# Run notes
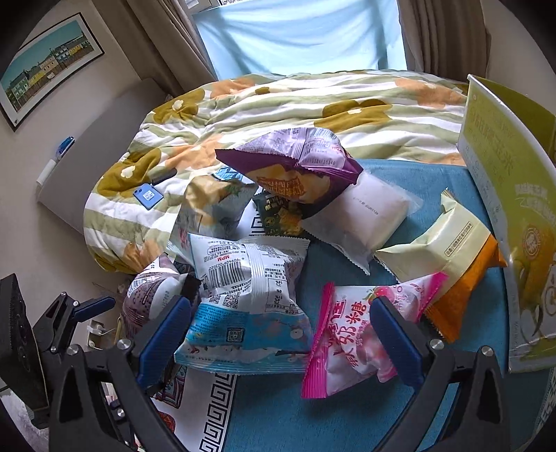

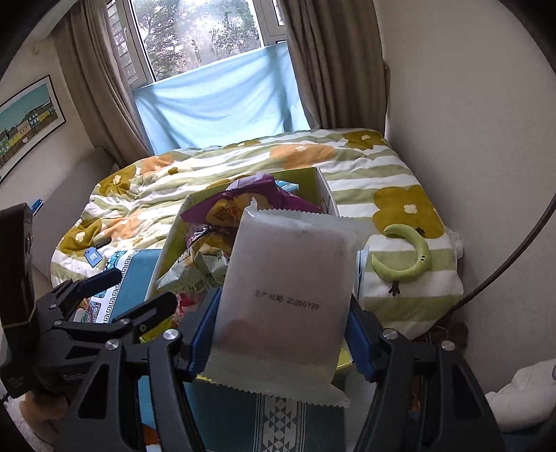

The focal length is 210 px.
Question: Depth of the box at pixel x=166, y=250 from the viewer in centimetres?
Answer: 27.4 centimeters.

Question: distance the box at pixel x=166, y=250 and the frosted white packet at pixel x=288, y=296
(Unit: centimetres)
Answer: 24.4 centimeters.

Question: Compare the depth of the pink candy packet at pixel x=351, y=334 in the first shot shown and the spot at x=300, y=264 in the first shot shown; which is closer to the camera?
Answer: The pink candy packet at pixel x=351, y=334 in the first shot shown.

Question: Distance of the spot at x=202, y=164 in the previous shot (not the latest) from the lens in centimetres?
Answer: 69.9 centimeters.

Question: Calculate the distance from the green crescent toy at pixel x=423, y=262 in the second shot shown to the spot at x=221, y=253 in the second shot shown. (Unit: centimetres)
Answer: 51.5 centimeters.

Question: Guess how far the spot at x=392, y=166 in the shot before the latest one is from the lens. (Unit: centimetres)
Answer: 22.7 centimeters.

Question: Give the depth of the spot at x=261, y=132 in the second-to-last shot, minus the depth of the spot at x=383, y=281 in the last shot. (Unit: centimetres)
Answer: 17.2 centimeters.

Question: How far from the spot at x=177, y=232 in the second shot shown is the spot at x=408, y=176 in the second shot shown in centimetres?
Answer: 82.0 centimeters.

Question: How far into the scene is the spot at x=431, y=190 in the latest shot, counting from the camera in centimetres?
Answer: 76.4 centimeters.

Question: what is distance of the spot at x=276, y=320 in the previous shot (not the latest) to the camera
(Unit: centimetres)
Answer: 13.3 centimeters.

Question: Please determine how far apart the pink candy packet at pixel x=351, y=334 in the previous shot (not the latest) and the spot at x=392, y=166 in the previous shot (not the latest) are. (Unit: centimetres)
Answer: 20.8 centimeters.

